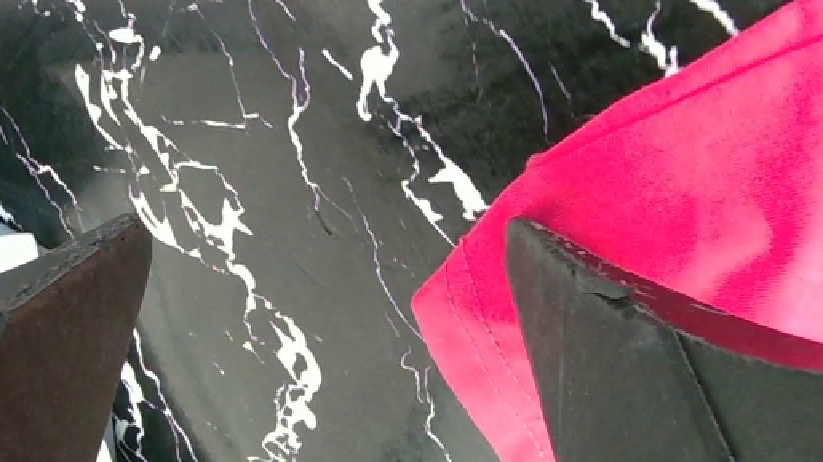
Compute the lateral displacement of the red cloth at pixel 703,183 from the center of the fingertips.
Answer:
About 74mm to the right, I think.
